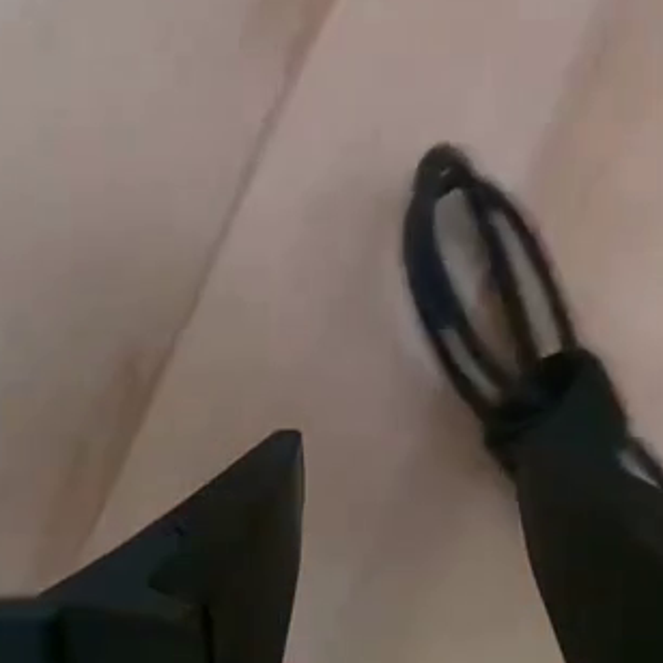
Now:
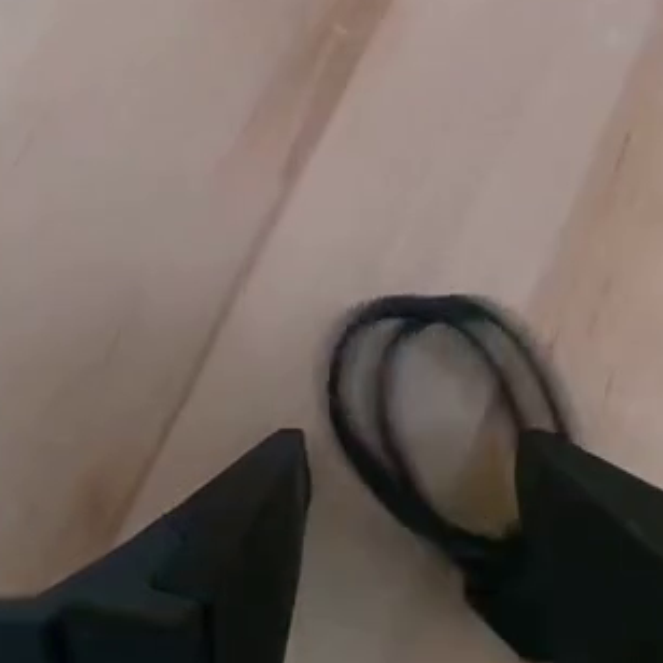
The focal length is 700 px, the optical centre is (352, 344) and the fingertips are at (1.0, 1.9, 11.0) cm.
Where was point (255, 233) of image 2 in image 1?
[255, 133]
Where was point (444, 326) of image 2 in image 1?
[459, 193]
